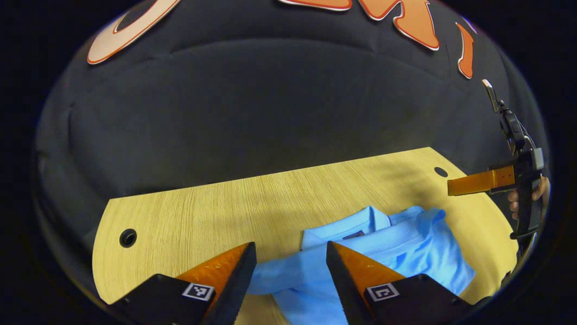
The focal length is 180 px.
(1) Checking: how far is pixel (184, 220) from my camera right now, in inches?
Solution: 10.7
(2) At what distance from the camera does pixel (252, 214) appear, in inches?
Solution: 11.6
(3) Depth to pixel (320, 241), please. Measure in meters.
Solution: 0.238
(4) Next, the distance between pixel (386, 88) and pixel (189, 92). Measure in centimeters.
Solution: 34.9
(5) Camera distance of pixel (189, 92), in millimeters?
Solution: 206
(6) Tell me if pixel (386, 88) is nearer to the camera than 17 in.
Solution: Yes
